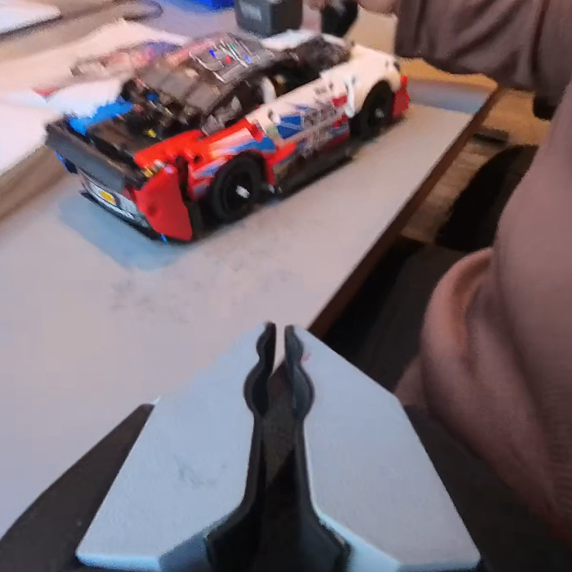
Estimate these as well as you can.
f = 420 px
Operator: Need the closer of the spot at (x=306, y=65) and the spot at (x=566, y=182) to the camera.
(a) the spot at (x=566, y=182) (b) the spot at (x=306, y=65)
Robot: a
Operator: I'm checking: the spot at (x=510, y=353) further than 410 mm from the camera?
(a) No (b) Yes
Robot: a
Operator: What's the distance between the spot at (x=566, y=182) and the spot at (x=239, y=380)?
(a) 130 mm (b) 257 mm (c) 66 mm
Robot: a
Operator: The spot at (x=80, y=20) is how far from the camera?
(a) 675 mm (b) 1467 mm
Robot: a
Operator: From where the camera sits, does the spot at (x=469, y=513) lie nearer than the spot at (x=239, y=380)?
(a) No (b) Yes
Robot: b
